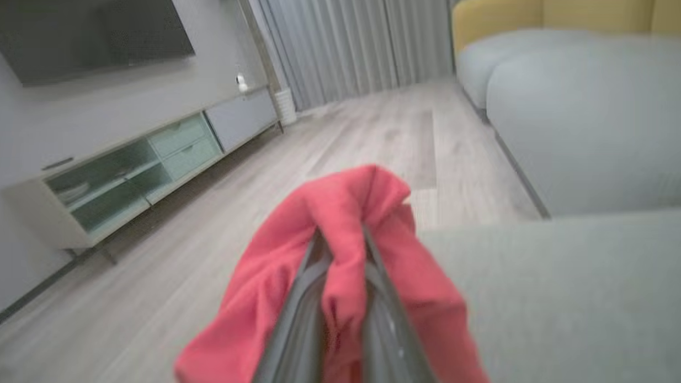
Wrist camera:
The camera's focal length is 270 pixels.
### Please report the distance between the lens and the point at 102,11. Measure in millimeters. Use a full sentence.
From the lens, the point at 102,11 is about 1585 millimeters away.

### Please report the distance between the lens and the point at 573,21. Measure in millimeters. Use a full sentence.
From the lens, the point at 573,21 is about 1569 millimeters away.

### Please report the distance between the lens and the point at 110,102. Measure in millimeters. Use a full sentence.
From the lens, the point at 110,102 is about 1664 millimeters away.

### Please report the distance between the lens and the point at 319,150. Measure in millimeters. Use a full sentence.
From the lens, the point at 319,150 is about 1977 millimeters away.

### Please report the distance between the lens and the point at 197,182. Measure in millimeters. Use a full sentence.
From the lens, the point at 197,182 is about 2130 millimeters away.

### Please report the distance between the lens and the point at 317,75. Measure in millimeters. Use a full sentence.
From the lens, the point at 317,75 is about 3593 millimeters away.

